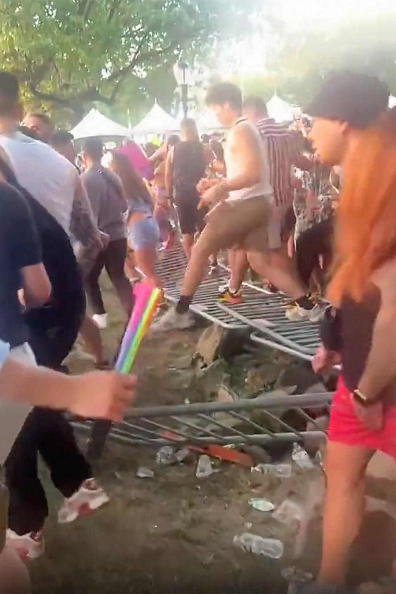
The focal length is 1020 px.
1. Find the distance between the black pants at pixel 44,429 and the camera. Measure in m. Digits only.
3.72
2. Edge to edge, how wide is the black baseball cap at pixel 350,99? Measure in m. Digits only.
0.19
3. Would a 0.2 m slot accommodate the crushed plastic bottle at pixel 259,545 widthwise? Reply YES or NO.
YES.
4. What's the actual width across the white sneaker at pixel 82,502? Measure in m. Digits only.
0.09
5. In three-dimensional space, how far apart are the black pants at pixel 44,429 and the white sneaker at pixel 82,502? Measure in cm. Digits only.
32
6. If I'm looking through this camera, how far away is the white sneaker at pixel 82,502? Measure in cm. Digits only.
380
